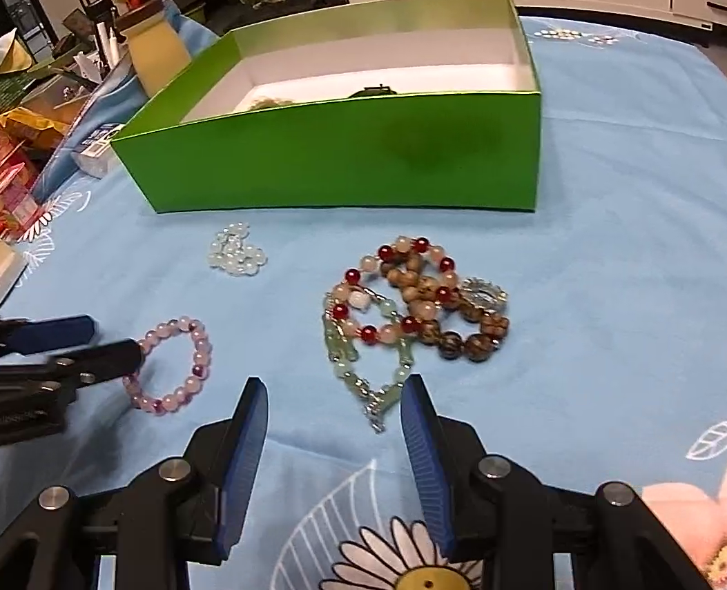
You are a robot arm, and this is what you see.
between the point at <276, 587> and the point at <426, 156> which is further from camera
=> the point at <426, 156>
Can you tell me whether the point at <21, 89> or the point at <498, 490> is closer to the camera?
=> the point at <498, 490>
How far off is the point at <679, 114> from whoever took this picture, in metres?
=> about 0.252 m
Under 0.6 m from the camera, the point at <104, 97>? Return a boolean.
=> true
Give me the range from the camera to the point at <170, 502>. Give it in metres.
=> about 0.067 m
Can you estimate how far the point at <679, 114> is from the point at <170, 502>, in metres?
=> about 0.393 m
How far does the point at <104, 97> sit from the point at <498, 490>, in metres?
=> about 0.527 m
